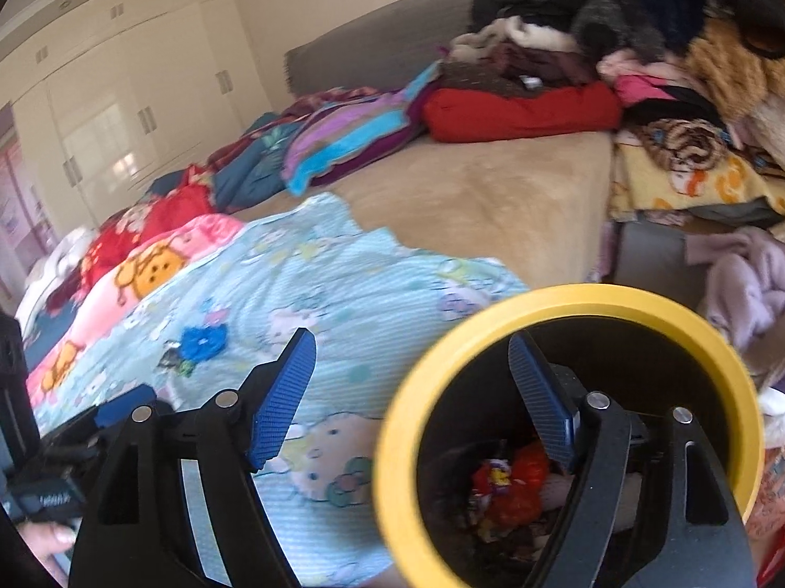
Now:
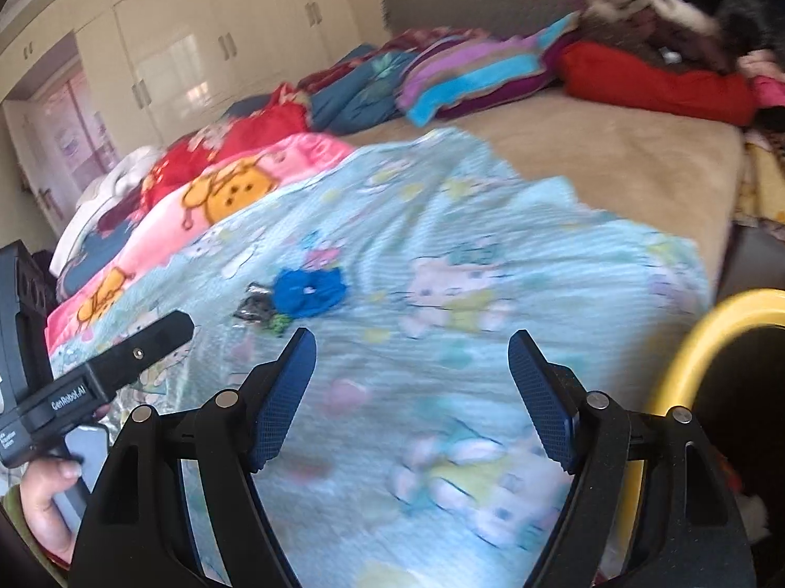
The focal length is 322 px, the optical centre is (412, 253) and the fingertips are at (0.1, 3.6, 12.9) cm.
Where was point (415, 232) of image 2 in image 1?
[273, 290]
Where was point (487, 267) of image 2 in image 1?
[315, 310]
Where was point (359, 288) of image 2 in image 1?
[238, 336]
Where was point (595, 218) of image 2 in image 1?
[399, 258]
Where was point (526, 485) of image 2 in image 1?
[324, 454]
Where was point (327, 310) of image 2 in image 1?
[217, 354]
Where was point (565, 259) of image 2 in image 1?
[368, 295]
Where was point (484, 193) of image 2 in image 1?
[326, 251]
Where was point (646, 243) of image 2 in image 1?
[440, 271]
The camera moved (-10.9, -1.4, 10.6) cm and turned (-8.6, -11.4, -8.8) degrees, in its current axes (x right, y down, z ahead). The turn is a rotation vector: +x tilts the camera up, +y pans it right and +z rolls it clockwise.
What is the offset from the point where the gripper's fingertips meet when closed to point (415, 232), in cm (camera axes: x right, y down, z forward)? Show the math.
In image 1: (273, 290)
Lens distortion: too large to triangulate
Depth by eye ≈ 33.4 cm
Right of the camera = (x − centre x) × depth ÷ focal length = (415 − 412) × 33.4 ÷ 322 = 0.3 cm
Down from the camera = (y − centre y) × depth ÷ focal length = (232 − 253) × 33.4 ÷ 322 = -2.2 cm
Offset = (right, down, depth) − fingertips = (0.3, -2.2, 33.4) − (0.1, 3.6, 12.9) = (0.2, -5.8, 20.5) cm
If I closed now, would that point be between the fingertips? no
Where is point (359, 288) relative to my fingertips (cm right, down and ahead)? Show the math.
In image 1: (238, 336)
Lens distortion: too large to triangulate
Depth by eye ≈ 31.0 cm
Right of the camera = (x − centre x) × depth ÷ focal length = (359 − 412) × 31.0 ÷ 322 = -5.1 cm
Down from the camera = (y − centre y) × depth ÷ focal length = (288 − 253) × 31.0 ÷ 322 = 3.4 cm
Offset = (right, down, depth) − fingertips = (-5.1, 3.4, 31.0) − (0.1, 3.6, 12.9) = (-5.2, -0.2, 18.1) cm
If I closed now, would that point be between the fingertips? no
